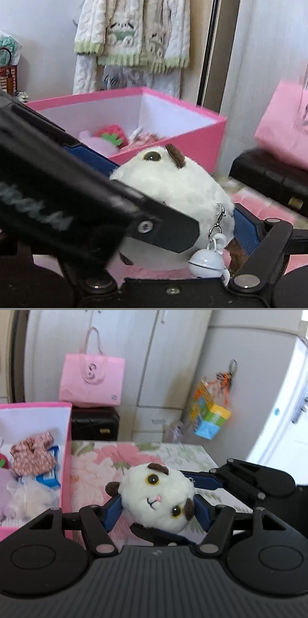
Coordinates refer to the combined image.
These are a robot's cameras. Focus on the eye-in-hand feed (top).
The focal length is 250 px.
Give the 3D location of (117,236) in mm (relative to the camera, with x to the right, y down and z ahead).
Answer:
(-12, 26, 77)

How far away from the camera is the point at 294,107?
31.09 inches

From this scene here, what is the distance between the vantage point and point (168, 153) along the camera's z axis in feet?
0.439

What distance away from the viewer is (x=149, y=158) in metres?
0.134

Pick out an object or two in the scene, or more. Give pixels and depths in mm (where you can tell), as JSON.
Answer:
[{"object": "plush", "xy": [178, 183], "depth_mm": 122}, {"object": "small white bell", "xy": [207, 264]}]

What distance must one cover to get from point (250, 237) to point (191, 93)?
1.280m

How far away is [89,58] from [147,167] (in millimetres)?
1036

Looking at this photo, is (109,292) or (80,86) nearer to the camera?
(109,292)

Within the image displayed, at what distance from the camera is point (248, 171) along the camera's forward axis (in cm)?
84.6

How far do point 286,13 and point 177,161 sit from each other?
3.247 feet

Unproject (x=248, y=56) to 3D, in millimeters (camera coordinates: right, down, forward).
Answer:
(393, -412, 942)

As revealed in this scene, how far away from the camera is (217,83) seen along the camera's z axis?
1.288 m

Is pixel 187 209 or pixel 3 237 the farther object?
pixel 187 209

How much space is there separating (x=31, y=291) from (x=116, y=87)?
1.702 metres

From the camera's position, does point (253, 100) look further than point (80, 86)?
No

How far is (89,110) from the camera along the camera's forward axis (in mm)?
445

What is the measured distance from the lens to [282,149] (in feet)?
2.620

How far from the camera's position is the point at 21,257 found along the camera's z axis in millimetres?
64
